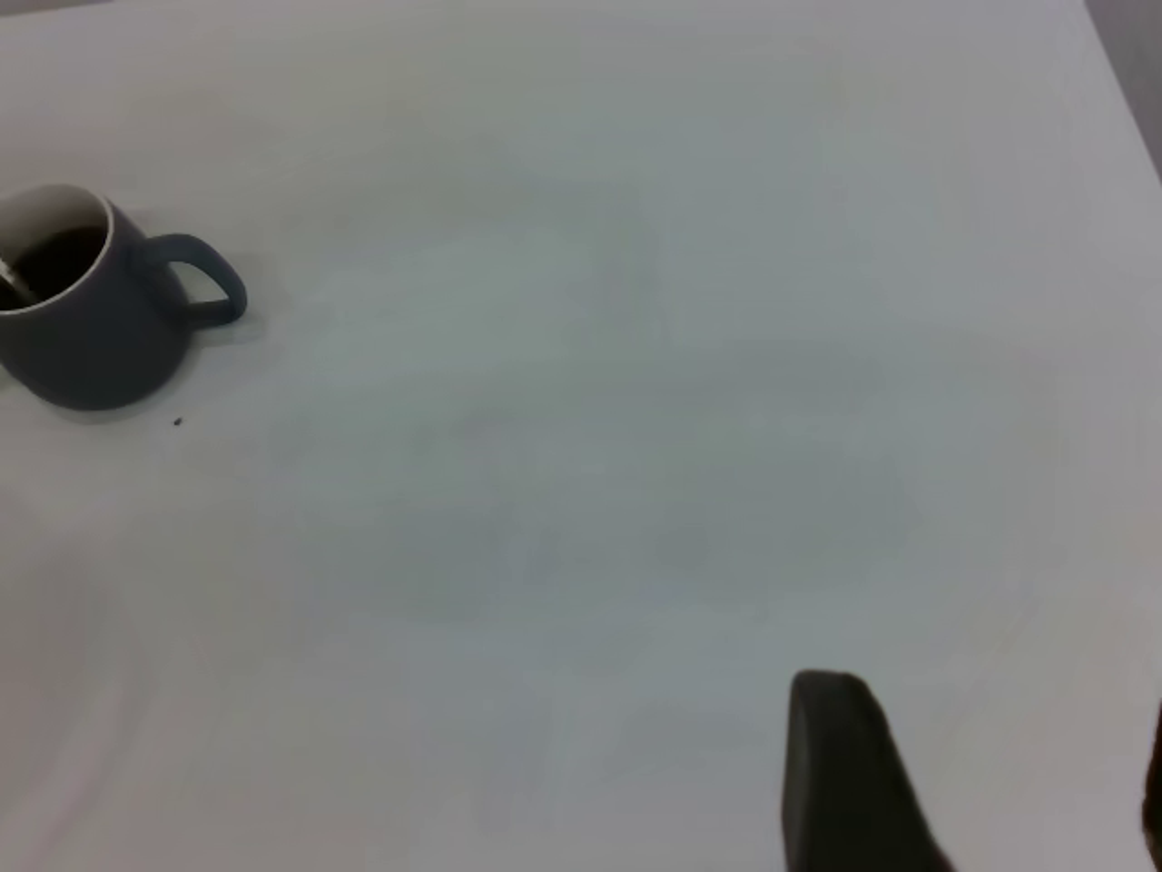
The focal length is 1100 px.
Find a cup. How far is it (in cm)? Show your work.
Pixel: (82, 326)
Endpoints: (124, 213), (124, 406)
Span in the image = 406 − 213 = 193 px
Physical span ≈ 9.8 cm
Depth = focal length × physical span ÷ span in the image = 1100 × 9.8 ÷ 193 = 55.9 cm
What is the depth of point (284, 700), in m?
0.483
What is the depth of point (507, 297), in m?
0.580
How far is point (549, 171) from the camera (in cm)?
61.9
